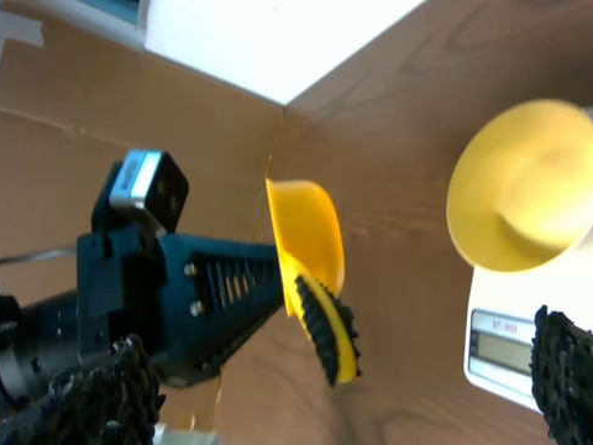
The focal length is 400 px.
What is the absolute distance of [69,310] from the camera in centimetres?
20.4

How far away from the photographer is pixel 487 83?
0.41m

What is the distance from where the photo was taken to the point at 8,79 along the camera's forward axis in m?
0.82

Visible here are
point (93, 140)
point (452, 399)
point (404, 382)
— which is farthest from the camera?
point (93, 140)

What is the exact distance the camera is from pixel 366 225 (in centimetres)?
55.8

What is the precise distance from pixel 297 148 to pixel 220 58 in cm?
25.6

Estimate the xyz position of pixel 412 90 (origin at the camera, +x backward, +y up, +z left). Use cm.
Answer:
(-53.7, 18.0, -15.9)

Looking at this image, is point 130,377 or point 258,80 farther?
point 258,80

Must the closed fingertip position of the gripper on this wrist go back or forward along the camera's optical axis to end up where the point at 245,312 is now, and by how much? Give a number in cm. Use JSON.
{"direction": "forward", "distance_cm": 10.6}

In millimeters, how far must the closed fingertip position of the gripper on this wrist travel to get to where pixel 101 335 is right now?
118

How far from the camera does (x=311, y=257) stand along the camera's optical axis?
0.523ft

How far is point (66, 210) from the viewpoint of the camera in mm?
852

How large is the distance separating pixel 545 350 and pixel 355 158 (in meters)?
0.57

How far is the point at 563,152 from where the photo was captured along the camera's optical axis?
268 millimetres

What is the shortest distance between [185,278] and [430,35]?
19.31 inches

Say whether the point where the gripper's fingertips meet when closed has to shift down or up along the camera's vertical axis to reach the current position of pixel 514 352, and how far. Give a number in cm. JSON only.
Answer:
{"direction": "down", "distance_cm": 6.6}

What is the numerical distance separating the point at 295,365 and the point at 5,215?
2.074ft

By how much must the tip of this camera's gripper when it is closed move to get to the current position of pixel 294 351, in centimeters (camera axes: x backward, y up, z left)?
(-56.5, -17.7, 0.9)

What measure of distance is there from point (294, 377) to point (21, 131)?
71.0 cm

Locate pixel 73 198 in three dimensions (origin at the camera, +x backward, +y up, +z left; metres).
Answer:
(-0.857, 0.050, 0.455)

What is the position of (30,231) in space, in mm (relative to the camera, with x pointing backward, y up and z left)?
(-829, -18, 522)

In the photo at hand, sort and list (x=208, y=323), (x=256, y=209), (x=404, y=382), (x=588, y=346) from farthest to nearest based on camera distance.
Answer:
(x=256, y=209), (x=404, y=382), (x=208, y=323), (x=588, y=346)

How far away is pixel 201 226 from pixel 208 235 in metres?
0.03

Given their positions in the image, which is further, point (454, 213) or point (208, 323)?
point (454, 213)

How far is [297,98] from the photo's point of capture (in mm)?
973

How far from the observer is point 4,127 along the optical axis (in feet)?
2.68

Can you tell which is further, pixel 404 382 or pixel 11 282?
pixel 11 282
